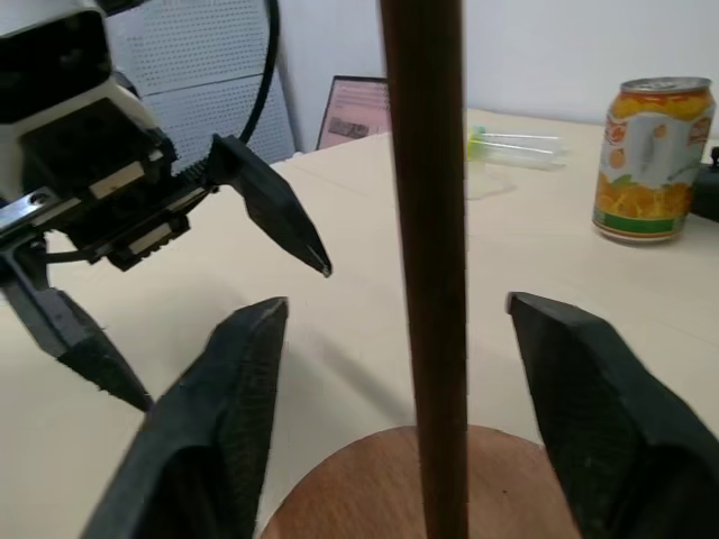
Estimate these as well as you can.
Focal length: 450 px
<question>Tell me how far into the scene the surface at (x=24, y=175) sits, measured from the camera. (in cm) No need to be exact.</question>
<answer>About 16 cm from the camera.</answer>
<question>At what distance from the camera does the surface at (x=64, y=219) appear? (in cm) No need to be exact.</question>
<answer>16 cm, roughly.</answer>
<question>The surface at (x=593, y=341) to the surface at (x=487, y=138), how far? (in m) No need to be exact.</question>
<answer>It comes to 0.58 m.</answer>
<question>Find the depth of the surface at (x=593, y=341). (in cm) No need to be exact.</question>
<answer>The camera is 7 cm from the surface at (x=593, y=341).</answer>
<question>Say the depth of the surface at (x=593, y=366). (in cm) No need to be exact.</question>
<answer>7 cm.</answer>
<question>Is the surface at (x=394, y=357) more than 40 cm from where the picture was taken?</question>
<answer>nope</answer>
